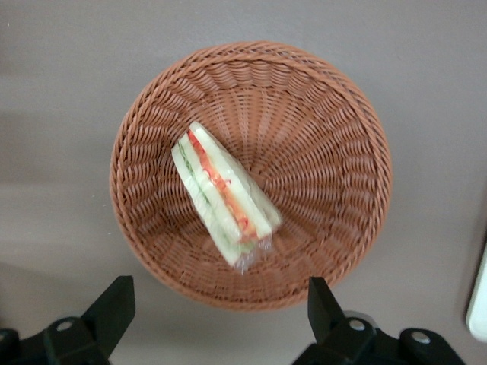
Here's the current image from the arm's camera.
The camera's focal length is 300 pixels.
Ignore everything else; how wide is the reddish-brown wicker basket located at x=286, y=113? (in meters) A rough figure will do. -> 0.29m
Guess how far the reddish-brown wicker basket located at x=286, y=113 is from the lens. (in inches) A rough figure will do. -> 13in
